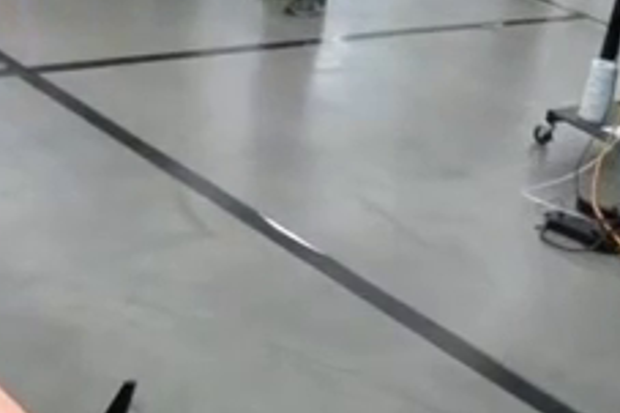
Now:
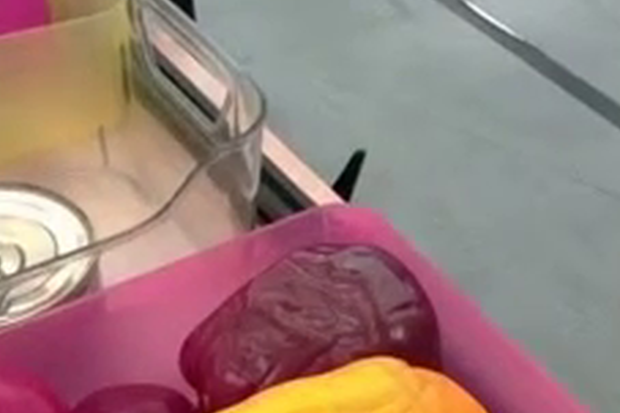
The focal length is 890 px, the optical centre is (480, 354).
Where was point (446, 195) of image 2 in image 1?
[245, 407]
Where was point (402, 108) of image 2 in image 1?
[200, 321]
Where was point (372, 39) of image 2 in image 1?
[170, 256]
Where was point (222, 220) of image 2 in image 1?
out of view
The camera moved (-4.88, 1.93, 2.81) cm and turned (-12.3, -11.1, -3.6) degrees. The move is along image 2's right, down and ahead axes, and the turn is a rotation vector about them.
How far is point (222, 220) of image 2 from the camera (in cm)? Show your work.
Match in image 1: out of view, so can't triangulate
Depth: about 39.7 cm
